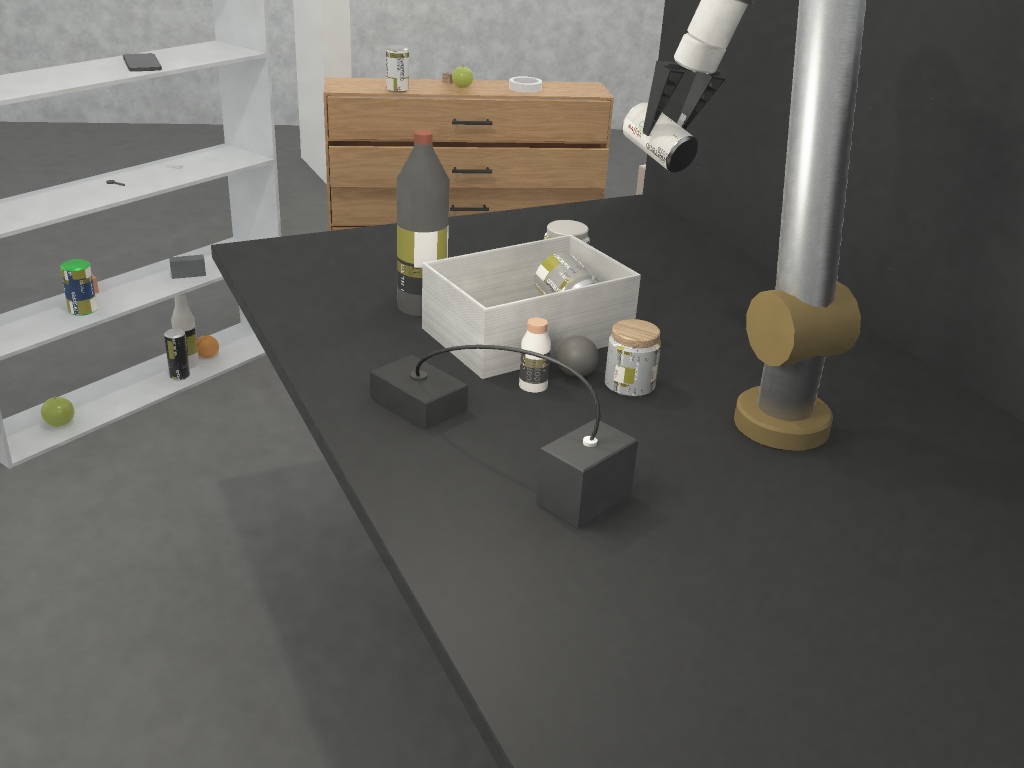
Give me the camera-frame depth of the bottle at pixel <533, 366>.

Close to 1.6 m.

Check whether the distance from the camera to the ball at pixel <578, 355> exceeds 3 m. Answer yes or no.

No.

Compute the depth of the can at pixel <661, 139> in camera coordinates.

Somewhere near 1.7 m.

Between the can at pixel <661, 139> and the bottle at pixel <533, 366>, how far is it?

roughly 0.4 m

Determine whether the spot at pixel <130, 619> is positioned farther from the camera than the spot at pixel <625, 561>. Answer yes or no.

Yes.

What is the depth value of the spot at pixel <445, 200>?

Looks like 1.7 m.

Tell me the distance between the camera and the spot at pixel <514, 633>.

The depth is 1.1 m.

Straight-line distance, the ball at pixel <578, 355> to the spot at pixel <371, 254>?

My estimate is 0.6 m.

